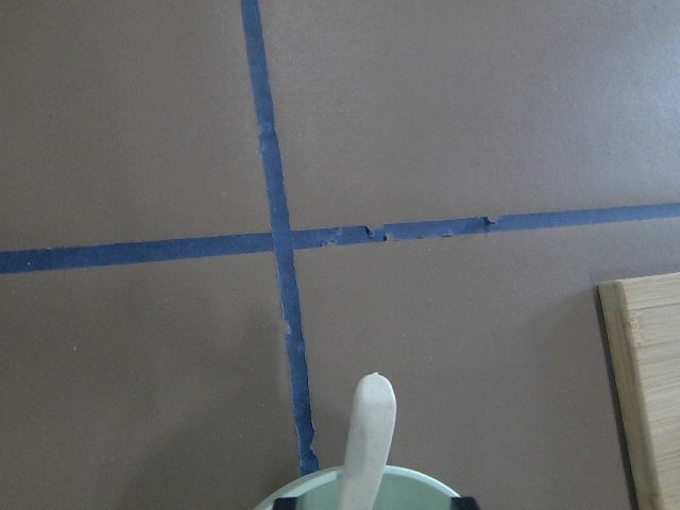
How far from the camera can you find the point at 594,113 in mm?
345

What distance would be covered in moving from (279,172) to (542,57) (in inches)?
8.14

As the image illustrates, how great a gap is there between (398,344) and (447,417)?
1.92 inches

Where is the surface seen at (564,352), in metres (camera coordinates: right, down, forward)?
(0.138, 0.058, 0.305)

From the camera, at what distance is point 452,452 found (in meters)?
0.27

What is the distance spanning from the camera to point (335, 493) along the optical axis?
0.19 m

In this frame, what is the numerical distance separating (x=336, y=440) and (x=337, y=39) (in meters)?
0.22

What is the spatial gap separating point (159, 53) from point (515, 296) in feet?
0.79

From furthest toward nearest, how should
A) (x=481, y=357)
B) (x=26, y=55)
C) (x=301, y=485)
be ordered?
(x=481, y=357)
(x=26, y=55)
(x=301, y=485)

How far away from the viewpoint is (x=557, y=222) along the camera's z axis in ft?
1.05

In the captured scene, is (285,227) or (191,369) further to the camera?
(285,227)

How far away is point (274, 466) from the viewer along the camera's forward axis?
0.782 ft

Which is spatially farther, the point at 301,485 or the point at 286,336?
the point at 286,336

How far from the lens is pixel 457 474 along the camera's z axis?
10.60 inches

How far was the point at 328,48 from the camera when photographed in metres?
0.28

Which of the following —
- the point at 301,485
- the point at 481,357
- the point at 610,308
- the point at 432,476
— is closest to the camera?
the point at 301,485

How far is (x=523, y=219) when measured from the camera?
0.31 meters

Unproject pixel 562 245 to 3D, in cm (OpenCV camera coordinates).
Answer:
(14.3, -0.8, 31.8)

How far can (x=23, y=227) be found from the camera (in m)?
0.22

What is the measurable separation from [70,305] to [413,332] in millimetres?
171

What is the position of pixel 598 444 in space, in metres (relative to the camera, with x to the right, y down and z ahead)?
(0.158, 0.114, 0.302)

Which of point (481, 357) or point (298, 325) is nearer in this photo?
point (298, 325)

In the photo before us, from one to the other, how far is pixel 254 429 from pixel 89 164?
0.15 m
